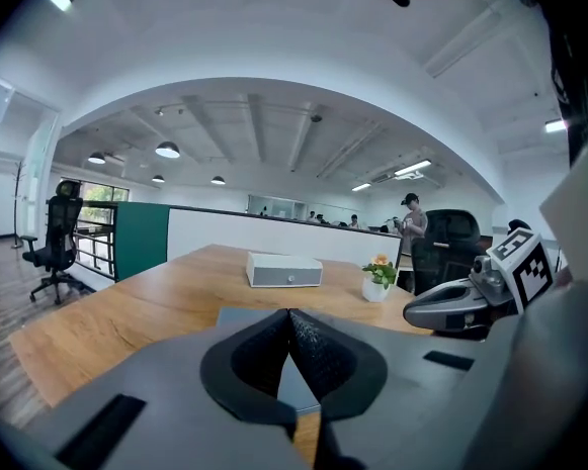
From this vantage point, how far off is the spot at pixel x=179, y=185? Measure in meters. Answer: 4.88
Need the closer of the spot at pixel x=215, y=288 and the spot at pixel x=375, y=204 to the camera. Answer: spot at pixel x=215, y=288
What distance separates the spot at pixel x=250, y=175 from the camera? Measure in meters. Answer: 5.31
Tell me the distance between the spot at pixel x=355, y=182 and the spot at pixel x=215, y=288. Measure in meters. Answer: 6.50
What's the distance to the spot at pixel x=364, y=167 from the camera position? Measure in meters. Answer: 5.05
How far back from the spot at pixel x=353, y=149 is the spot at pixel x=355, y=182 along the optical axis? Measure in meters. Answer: 1.93
